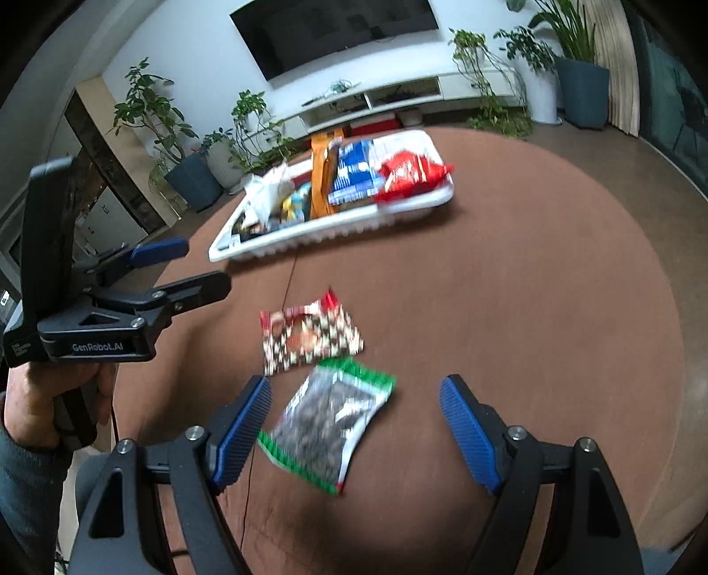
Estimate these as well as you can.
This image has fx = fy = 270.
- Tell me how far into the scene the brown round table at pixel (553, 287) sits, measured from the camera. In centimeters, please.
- Around 13.9 centimeters
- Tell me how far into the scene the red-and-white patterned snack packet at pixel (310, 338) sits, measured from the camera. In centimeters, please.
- Around 17.1 centimeters
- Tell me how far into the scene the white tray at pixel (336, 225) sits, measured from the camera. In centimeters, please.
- Around 22.6 centimeters
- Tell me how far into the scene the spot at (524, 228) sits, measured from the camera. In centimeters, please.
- Around 17.6 centimeters
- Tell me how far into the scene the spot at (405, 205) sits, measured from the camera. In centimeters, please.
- Around 20.3 centimeters
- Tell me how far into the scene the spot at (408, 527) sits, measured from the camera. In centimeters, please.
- Around 9.3 centimeters
